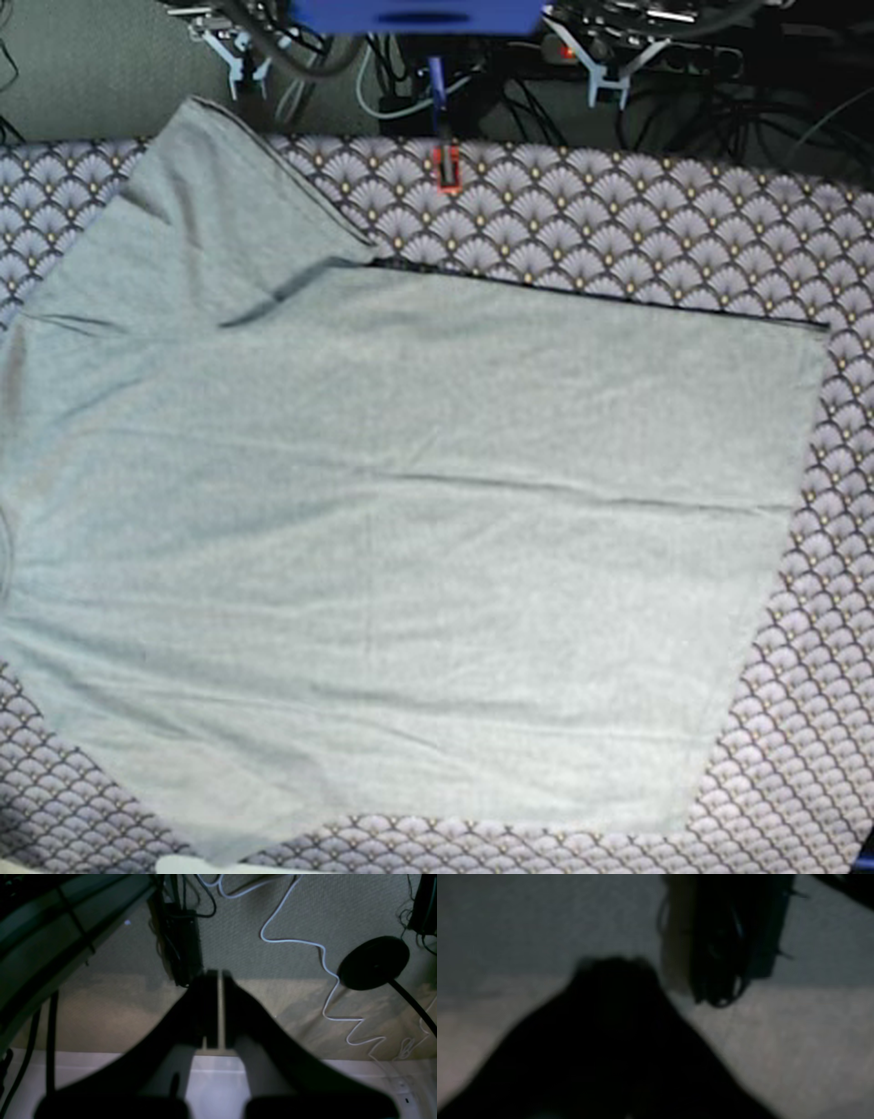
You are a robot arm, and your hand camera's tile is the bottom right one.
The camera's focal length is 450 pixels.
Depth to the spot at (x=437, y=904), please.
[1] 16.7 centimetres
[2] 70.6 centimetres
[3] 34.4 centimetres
[2] 70.6 centimetres
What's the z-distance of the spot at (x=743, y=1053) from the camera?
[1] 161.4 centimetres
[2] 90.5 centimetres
[2] 90.5 centimetres
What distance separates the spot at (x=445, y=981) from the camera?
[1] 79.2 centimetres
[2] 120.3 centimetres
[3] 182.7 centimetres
[1] 79.2 centimetres
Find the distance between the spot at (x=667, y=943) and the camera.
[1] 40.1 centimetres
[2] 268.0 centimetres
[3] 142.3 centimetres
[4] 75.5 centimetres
[4] 75.5 centimetres
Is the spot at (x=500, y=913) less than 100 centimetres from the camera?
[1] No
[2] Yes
[2] Yes
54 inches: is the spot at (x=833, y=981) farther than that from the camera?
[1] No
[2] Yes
[1] No
